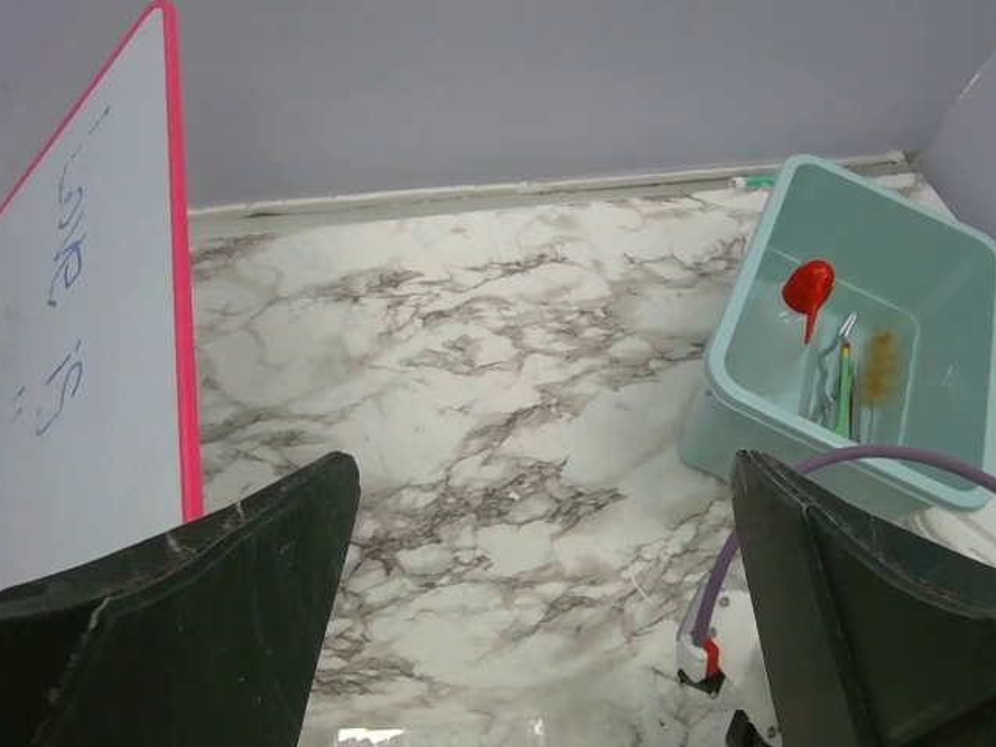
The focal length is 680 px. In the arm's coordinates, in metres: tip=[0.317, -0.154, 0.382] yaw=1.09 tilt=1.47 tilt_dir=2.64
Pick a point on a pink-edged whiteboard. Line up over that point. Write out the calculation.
Pink-edged whiteboard: pixel (63, 475)
Going straight down, the gripper lands at: (457, 714)
Gap right in the image ≈ -0.200 m
Gap up in the image ≈ 0.073 m
Image right, in the arm's axes = (cos(yaw), sin(yaw)) = (cos(1.09), sin(1.09)) = (0.462, 0.887)
Image up, in the arm's axes = (-sin(yaw), cos(yaw)) = (-0.887, 0.462)
Move = gap right × image right + gap up × image up = -0.200 × (0.462, 0.887) + 0.073 × (-0.887, 0.462) = (-0.157, -0.144) m
Target = tip + move = (0.317, -0.154) + (-0.157, -0.144) = (0.160, -0.298) m
Distance to move = √((-0.157)² + (-0.144)²) = 0.213 m
Lined up already (within 0.02 m)? 0.213 ≥ 0.02, so no
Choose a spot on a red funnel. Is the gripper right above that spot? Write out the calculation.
Red funnel: pixel (810, 287)
Going straight down, the gripper lands at: (457, 714)
Gap right in the image ≈ 0.234 m
Gap up in the image ≈ 0.283 m
Image right, in the arm's axes = (cos(yaw), sin(yaw)) = (cos(1.09), sin(1.09)) = (0.462, 0.887)
Image up, in the arm's axes = (-sin(yaw), cos(yaw)) = (-0.887, 0.462)
Move = gap right × image right + gap up × image up = 0.234 × (0.462, 0.887) + 0.283 × (-0.887, 0.462) = (-0.143, 0.338) m
Target = tip + move = (0.317, -0.154) + (-0.143, 0.338) = (0.174, 0.184) m
Distance to move = √((-0.143)² + 0.338²) = 0.367 m
Lined up (within 0.02 m)? 0.367 ≥ 0.02, so no
